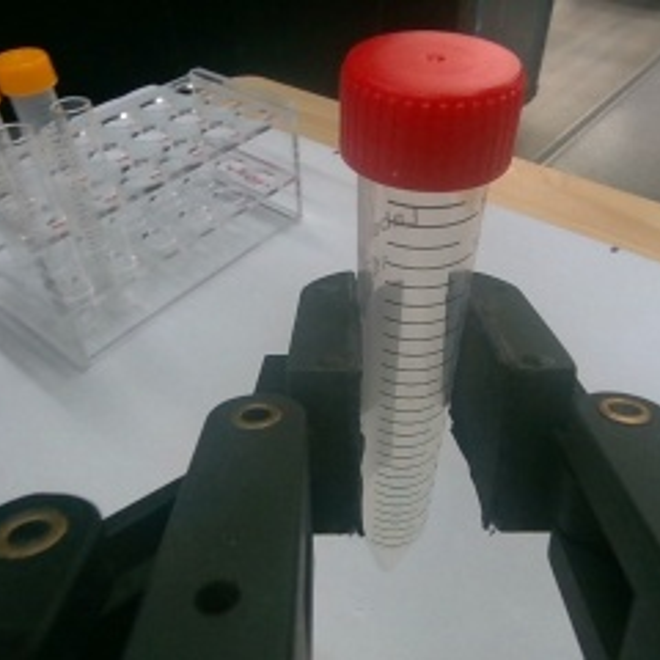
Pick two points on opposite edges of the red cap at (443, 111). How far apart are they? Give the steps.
Real size ≈ 1.7 cm
Opposite edges: (342, 111), (518, 111)
Size in the image = 518 - 342 = 176 px
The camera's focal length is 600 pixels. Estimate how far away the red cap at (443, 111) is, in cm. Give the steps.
Depth = focal length × real size / size in the image = 600 × 1.7 / 176 = 5.8 cm
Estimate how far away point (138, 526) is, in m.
0.07
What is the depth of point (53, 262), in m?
0.24
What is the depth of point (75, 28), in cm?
100.7
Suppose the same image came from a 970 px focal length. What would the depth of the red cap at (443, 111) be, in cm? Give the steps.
Depth = focal length × real size / size in the image = 970 × 1.7 / 176 = 9.4 cm
